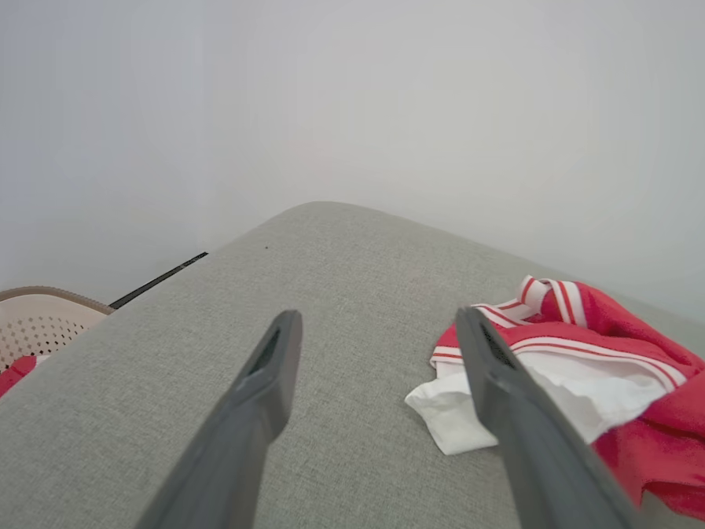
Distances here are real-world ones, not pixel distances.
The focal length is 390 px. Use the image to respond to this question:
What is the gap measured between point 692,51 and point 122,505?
755mm

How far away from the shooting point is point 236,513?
61mm

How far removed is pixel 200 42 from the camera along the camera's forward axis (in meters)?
0.753

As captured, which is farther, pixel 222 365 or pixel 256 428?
pixel 222 365

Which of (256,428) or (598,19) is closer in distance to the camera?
(256,428)

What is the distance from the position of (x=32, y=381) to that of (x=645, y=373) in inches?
14.76

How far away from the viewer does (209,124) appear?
79.7 cm

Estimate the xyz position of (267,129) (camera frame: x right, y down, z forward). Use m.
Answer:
(-0.158, -0.252, 0.751)

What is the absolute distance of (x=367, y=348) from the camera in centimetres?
29.7

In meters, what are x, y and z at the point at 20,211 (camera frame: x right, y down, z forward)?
(-0.469, -0.075, 0.568)

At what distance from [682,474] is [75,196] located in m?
0.788

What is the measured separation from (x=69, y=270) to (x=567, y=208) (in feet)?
2.721

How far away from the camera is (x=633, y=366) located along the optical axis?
189mm

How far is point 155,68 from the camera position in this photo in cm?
69.5

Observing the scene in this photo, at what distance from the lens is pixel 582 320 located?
0.847ft

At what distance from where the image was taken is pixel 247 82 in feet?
2.394

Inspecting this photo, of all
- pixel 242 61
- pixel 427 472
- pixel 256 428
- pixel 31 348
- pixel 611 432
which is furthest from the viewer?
pixel 242 61

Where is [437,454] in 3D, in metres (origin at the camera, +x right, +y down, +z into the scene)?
(0.053, 0.119, 0.230)

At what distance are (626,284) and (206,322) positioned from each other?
653 millimetres

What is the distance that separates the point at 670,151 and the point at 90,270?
0.954 m

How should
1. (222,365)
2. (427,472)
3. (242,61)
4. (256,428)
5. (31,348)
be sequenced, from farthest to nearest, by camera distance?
(242,61) > (31,348) > (222,365) > (427,472) > (256,428)

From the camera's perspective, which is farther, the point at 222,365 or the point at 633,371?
the point at 222,365

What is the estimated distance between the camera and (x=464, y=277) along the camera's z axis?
41.0 cm
